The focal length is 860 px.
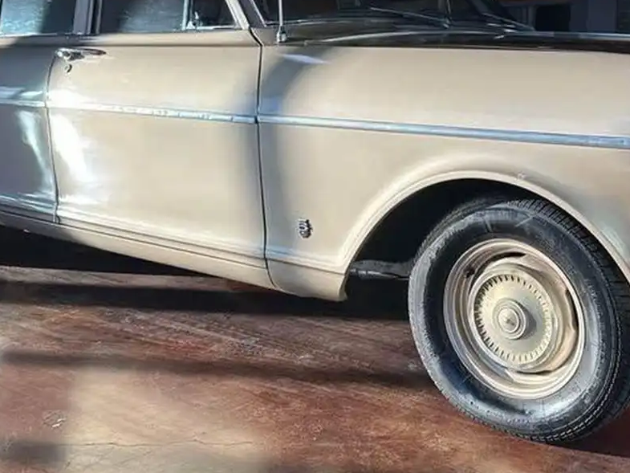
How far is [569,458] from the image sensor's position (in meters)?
2.46

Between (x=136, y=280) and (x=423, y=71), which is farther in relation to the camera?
(x=136, y=280)

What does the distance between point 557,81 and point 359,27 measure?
1.09 meters

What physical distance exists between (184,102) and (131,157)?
0.40 m

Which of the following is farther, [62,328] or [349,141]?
[62,328]

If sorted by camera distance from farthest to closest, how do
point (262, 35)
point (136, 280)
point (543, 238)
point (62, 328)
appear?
point (136, 280) → point (62, 328) → point (262, 35) → point (543, 238)

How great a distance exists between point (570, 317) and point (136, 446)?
1.32 meters

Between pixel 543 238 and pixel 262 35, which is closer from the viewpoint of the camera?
pixel 543 238

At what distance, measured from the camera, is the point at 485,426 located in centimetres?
266

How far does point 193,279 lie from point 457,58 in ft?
7.66

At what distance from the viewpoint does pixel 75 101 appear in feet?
11.9

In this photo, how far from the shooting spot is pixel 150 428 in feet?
8.99

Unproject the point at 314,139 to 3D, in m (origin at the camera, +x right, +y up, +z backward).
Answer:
(0.00, 0.31, -2.79)

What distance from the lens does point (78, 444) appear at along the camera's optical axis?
8.70 ft

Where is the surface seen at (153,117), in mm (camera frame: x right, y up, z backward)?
(-600, 448, -3284)

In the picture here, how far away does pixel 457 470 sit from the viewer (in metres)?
2.40

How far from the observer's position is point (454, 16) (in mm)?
3632

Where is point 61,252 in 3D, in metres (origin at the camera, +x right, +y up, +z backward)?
(-1.46, -0.09, -5.17)

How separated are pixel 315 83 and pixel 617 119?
1.02 metres

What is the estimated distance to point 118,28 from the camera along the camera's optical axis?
11.9 ft

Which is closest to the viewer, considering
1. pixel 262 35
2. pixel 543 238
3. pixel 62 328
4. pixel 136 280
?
pixel 543 238

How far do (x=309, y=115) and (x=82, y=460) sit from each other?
1222 mm

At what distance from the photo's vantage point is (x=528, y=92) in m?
2.33
